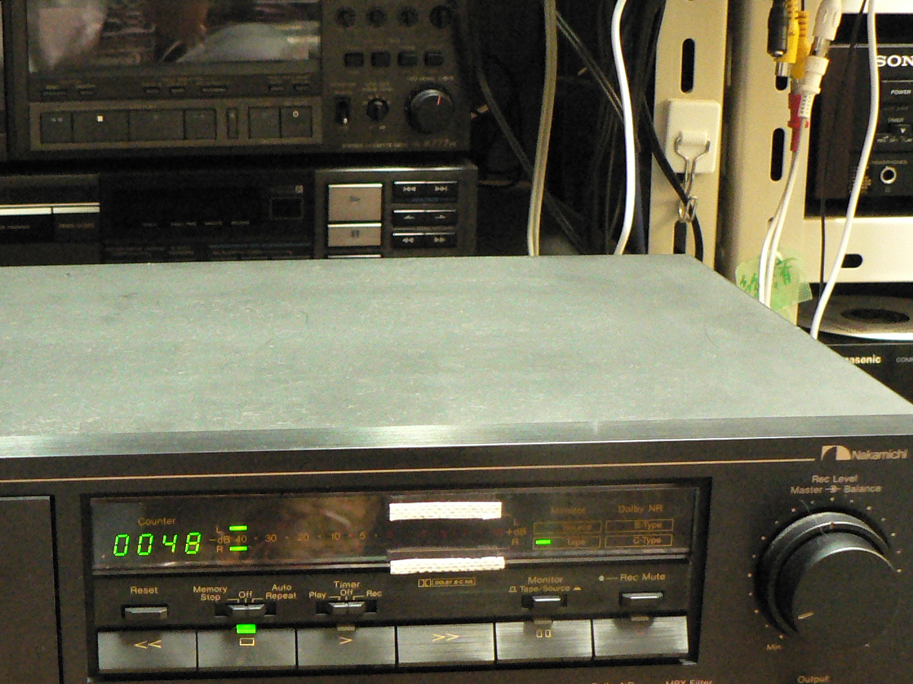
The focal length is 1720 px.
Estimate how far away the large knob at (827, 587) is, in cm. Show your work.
Endpoints: (759, 579), (896, 579)
True span ≈ 3.9 cm
Span in pixels = 896 − 759 = 137 px
Distance = focal length × true span / span in pixels = 1720 × 3.9 / 137 = 49.0 cm
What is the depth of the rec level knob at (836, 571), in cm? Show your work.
Endpoints: (759, 577), (896, 577)
True span ≈ 3.9 cm
Span in pixels = 896 − 759 = 137 px
Distance = focal length × true span / span in pixels = 1720 × 3.9 / 137 = 49.0 cm
